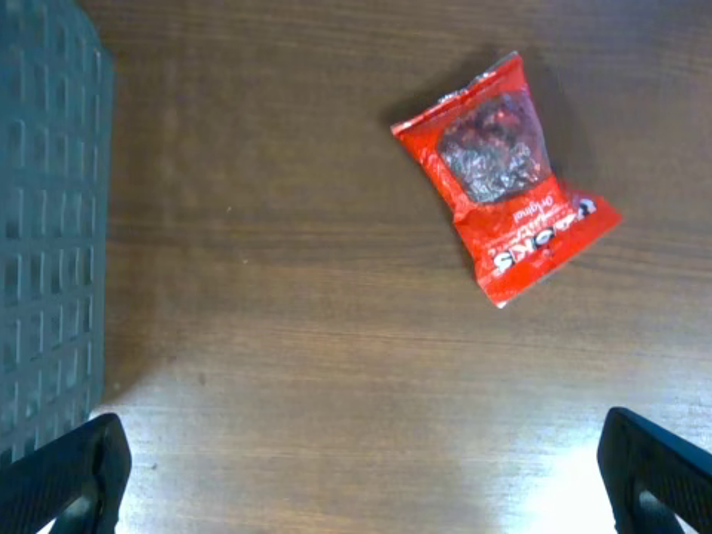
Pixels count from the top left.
### In this picture, how far from the camera is point (224, 300)?
41.1 cm

### distance point (482, 46) and point (205, 248)
28.4 cm

### Say the depth of point (200, 441).
42.0 cm

